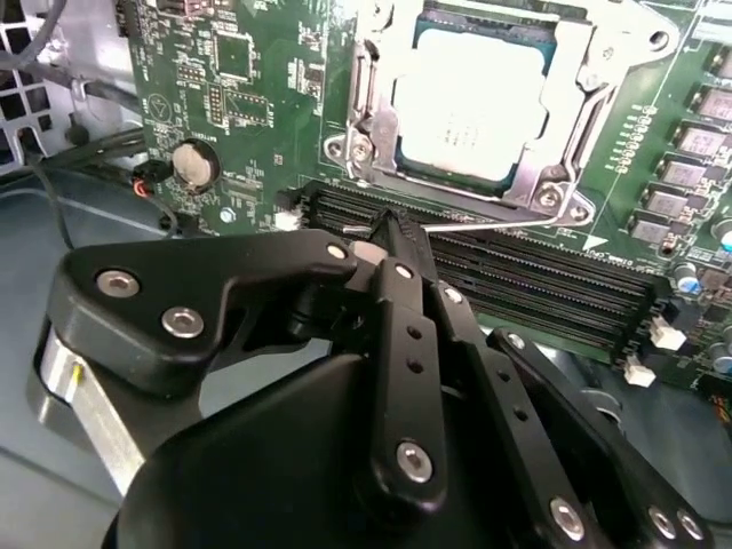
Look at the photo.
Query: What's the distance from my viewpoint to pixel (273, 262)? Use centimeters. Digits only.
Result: 10.0
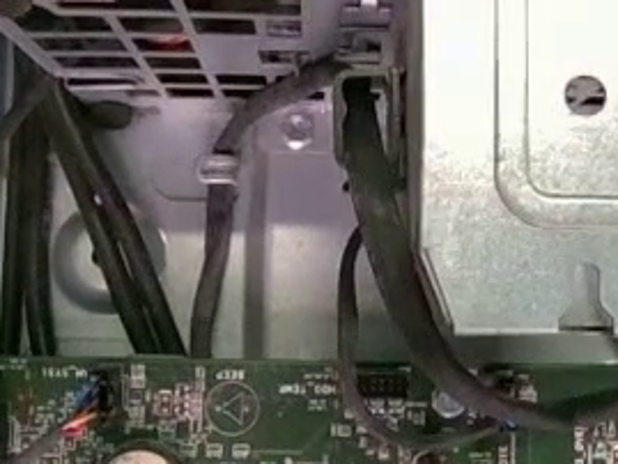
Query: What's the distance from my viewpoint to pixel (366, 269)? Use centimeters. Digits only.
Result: 22.8
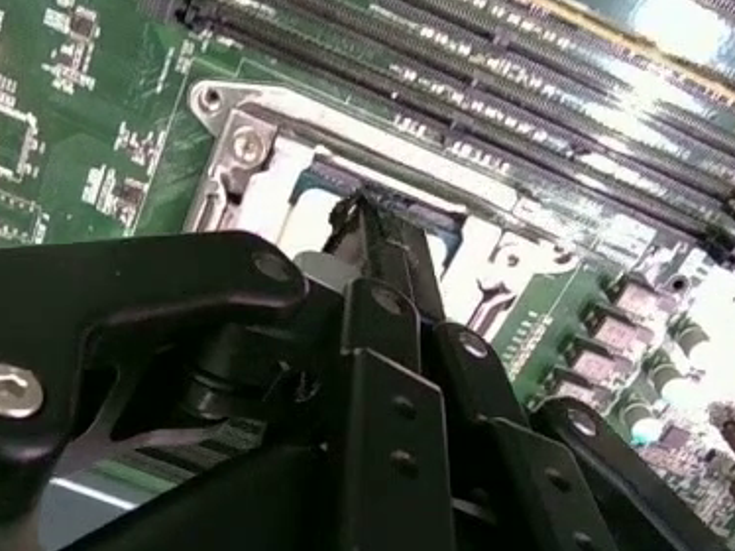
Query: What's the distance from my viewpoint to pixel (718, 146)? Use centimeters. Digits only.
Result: 18.6
